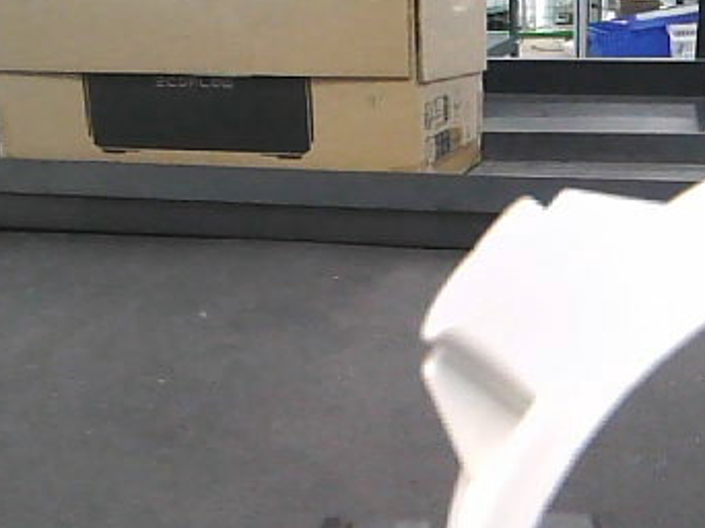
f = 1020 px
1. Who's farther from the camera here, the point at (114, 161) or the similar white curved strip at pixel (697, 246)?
point at (114, 161)
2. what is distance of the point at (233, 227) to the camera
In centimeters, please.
105.2
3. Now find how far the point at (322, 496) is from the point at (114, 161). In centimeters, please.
53.7
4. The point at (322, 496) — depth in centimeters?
63.1
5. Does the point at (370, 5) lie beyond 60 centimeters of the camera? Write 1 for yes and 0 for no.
1
